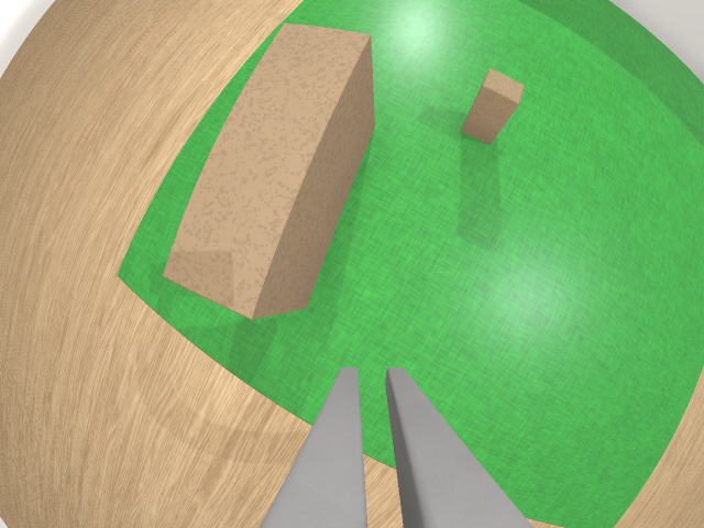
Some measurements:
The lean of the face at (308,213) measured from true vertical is 0 deg.
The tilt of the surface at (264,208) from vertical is 90 deg.
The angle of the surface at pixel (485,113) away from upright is 0 deg.
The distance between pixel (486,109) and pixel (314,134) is 17 cm.
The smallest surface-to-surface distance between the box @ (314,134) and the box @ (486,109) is 9 cm.
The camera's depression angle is 83 deg.
